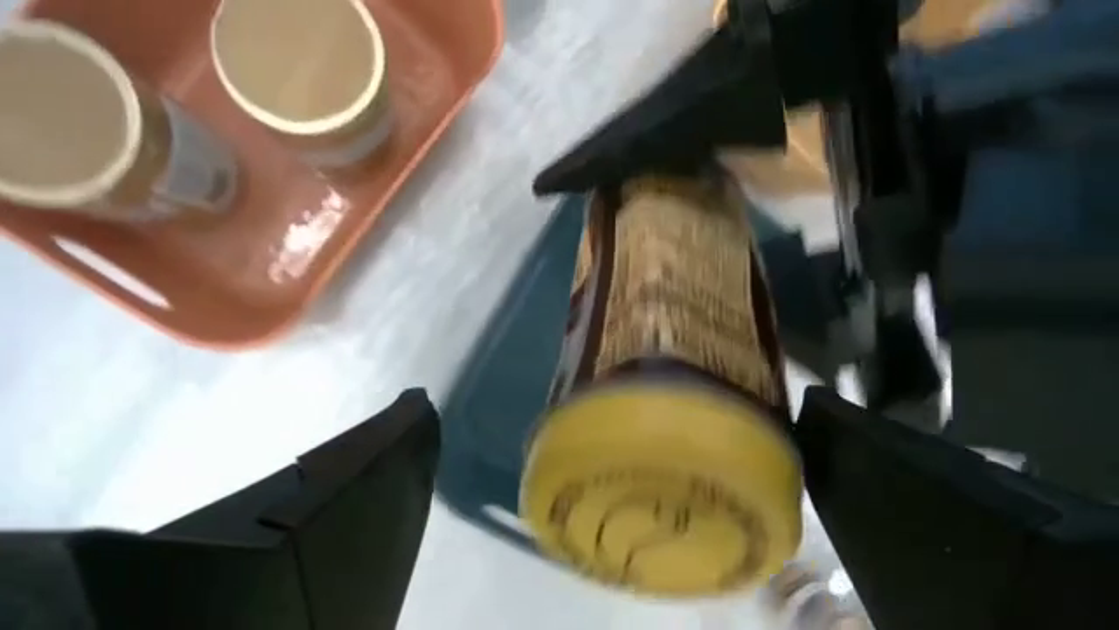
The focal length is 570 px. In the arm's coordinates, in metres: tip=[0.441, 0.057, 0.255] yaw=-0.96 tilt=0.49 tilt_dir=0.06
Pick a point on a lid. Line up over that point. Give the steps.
Lid: pixel (665, 492)
Spot straight below the gripper: (617, 419)
Gap right in the image ≈ 0.001 m
Gap up in the image ≈ -0.009 m
Image right, in the arm's axes = (cos(yaw), sin(yaw)) = (cos(-0.96), sin(-0.96)) = (0.574, -0.819)
Image up, in the arm's axes = (-sin(yaw), cos(yaw)) = (0.819, 0.574)
Move = gap right × image right + gap up × image up = 0.001 × (0.574, -0.819) + (-0.009) × (0.819, 0.574) = (-0.007, -0.006) m
Target = tip + move = (0.441, 0.057) + (-0.007, -0.006) = (0.434, 0.051) m
Distance to move = √((-0.007)² + (-0.006)²) = 0.009 m
Already lined up (within 0.02 m)? 0.009 < 0.02, so yes
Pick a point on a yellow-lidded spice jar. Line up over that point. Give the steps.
Yellow-lidded spice jar: pixel (674, 333)
Spot straight below the gripper: (617, 419)
Gap right in the image ≈ 0.006 m
Gap up in the image ≈ 0.016 m
Image right, in the arm's axes = (cos(yaw), sin(yaw)) = (cos(-0.96), sin(-0.96)) = (0.574, -0.819)
Image up, in the arm's axes = (-sin(yaw), cos(yaw)) = (0.819, 0.574)
Move = gap right × image right + gap up × image up = 0.006 × (0.574, -0.819) + 0.016 × (0.819, 0.574) = (0.017, 0.004) m
Target = tip + move = (0.441, 0.057) + (0.017, 0.004) = (0.458, 0.061) m
Distance to move = √(0.017² + 0.004²) = 0.017 m
Already lined up (within 0.02 m)? 0.017 < 0.02, so yes
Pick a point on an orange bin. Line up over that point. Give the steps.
Orange bin: pixel (263, 287)
Spot straight below the gripper: (617, 419)
Gap right in the image ≈ -0.115 m
Gap up in the image ≈ 0.050 m
Image right, in the arm's axes = (cos(yaw), sin(yaw)) = (cos(-0.96), sin(-0.96)) = (0.574, -0.819)
Image up, in the arm's axes = (-sin(yaw), cos(yaw)) = (0.819, 0.574)
Move = gap right × image right + gap up × image up = -0.115 × (0.574, -0.819) + 0.050 × (0.819, 0.574) = (-0.025, 0.123) m
Target = tip + move = (0.441, 0.057) + (-0.025, 0.123) = (0.416, 0.180) m
Distance to move = √((-0.025)² + 0.123²) = 0.126 m
Already lined up (within 0.02 m)? 0.126 ≥ 0.02, so no
